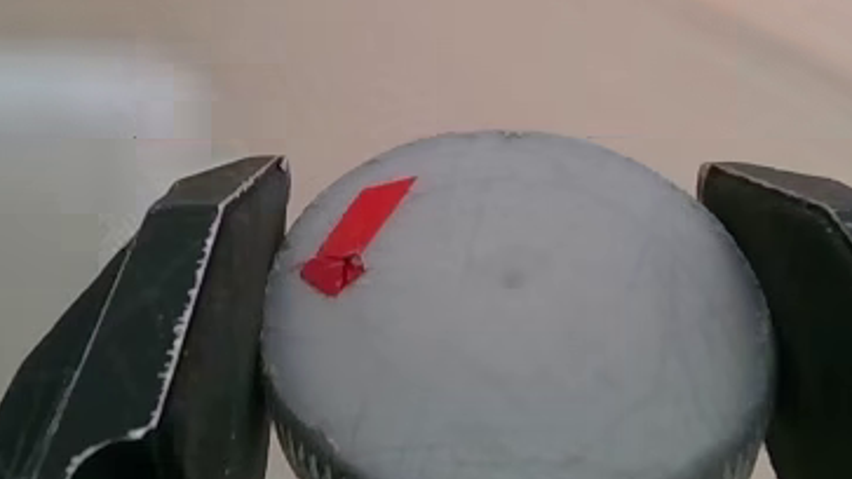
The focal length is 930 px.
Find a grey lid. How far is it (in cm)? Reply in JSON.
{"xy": [526, 405], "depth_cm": 7.3}
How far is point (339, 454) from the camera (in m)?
0.072
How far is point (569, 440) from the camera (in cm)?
7.1
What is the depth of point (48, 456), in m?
0.059
